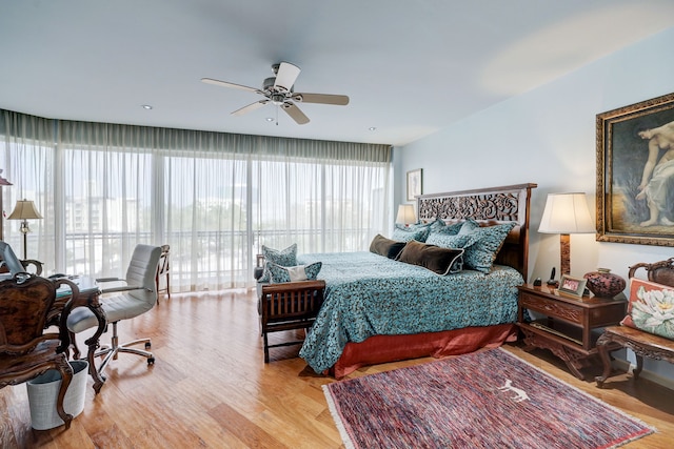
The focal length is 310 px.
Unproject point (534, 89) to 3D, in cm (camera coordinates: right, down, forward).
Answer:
(208, -142, 324)

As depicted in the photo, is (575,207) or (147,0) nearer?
(147,0)

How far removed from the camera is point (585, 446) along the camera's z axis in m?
1.73

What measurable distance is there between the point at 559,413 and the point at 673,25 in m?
2.83

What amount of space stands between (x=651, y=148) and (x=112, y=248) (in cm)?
617

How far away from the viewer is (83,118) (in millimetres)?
4172

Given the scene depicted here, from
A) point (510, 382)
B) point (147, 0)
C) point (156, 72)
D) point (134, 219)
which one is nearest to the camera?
point (147, 0)

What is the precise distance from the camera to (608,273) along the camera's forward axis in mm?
2475

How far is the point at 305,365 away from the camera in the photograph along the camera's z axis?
265 cm

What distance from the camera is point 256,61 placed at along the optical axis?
264cm

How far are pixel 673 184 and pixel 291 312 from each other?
302cm

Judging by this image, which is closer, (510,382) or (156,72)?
(510,382)

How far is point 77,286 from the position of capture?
6.59ft

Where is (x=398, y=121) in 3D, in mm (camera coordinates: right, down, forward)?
(869, -1455, 4344)

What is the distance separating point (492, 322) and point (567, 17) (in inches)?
97.8

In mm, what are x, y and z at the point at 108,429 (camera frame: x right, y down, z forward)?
(-1373, 1237, 1855)

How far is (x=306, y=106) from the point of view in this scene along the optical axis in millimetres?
3766

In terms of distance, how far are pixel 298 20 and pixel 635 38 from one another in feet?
8.34

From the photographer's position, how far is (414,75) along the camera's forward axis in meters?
2.89

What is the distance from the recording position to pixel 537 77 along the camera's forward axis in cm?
298

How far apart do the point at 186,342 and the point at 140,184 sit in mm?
2787

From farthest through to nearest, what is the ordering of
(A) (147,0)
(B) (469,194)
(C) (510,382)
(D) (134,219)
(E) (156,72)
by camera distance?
(D) (134,219)
(B) (469,194)
(E) (156,72)
(C) (510,382)
(A) (147,0)

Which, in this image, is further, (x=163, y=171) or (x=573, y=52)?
(x=163, y=171)
